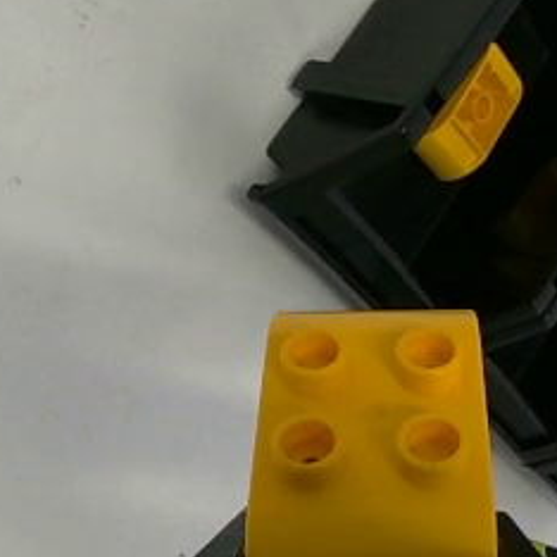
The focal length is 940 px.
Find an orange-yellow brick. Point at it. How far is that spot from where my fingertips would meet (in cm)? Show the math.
Where the fingertips would meet: at (380, 521), depth ≈ 14.9 cm
Orange-yellow brick: at (370, 510), depth ≈ 12.2 cm
Ahead = object depth - fingertip depth = 12.2 - 14.9 = -2.7 cm
Right of the fingertips ≈ 0.0 cm
Down from the fingertips ≈ -0.5 cm
Distance = √(ahead² + right² + down²) = √((-2.7)² + 0.0² + (-0.5)²) = 2.7 cm
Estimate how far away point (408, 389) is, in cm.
13.4
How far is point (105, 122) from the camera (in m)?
0.321
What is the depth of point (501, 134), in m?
0.460
